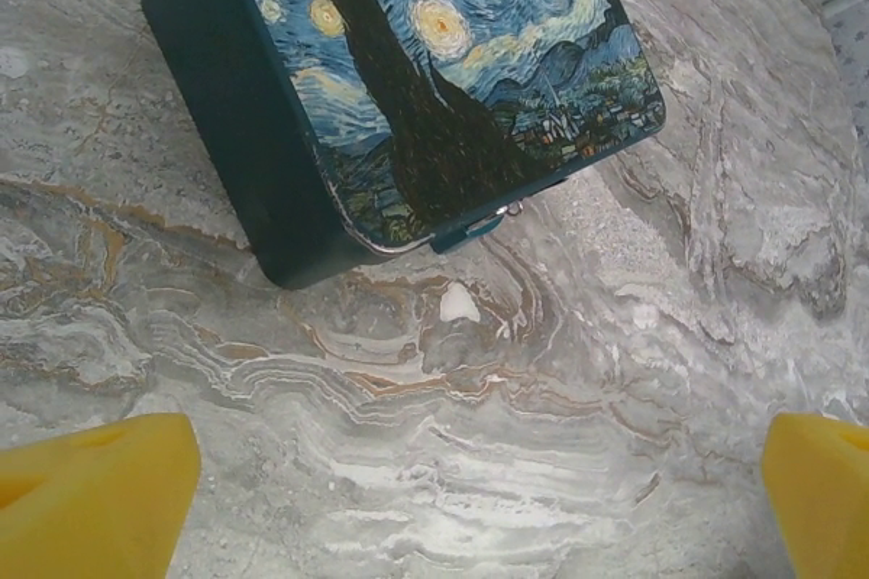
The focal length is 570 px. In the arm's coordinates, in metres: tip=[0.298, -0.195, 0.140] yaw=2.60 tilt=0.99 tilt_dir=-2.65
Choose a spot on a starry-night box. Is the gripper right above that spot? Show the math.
Starry-night box: pixel (400, 58)
Going straight down, the gripper lands at: (246, 445)
Gap right in the picture ≈ 0.007 m
Gap up in the picture ≈ 0.108 m
Picture right, in the arm's axes = (cos(yaw), sin(yaw)) = (cos(2.60), sin(2.60)) = (-0.857, 0.516)
Picture up, in the arm's axes = (-sin(yaw), cos(yaw)) = (-0.516, -0.857)
Move = gap right * picture right + gap up * picture up = 0.007 * (-0.857, 0.516) + 0.108 * (-0.516, -0.857) = (-0.062, -0.089) m
New position = tip + move = (0.298, -0.195) + (-0.062, -0.089) = (0.236, -0.284) m
Length of the move = sqrt((-0.062)^2 + (-0.089)^2) = 0.108 m
Lined up (within 0.02 m)? 0.108 >= 0.02, so no
